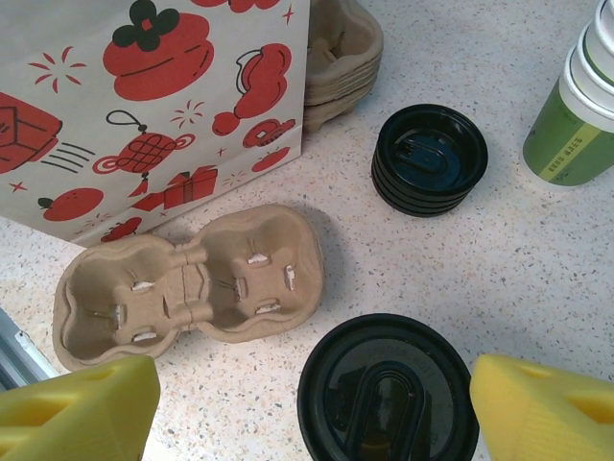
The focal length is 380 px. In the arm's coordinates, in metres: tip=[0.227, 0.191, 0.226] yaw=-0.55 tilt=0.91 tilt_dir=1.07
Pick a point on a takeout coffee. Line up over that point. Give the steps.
Takeout coffee: pixel (387, 394)
Where the gripper would land: (328, 393)
Error right in the picture ≈ 0.027 m
Error up in the picture ≈ -0.001 m
Picture right, in the arm's axes = (cos(yaw), sin(yaw)) = (cos(-0.55), sin(-0.55)) = (0.853, -0.523)
Picture up, in the arm's axes = (-sin(yaw), cos(yaw)) = (0.523, 0.853)
Move = error right × picture right + error up × picture up = 0.027 × (0.853, -0.523) + (-0.001) × (0.523, 0.853) = (0.023, -0.015) m
Goal = tip + move = (0.227, 0.191) + (0.023, -0.015) = (0.250, 0.176) m
Length of the move = √(0.023² + (-0.015)²) = 0.027 m
Lined up already (within 0.02 m)? 0.027 ≥ 0.02, so no
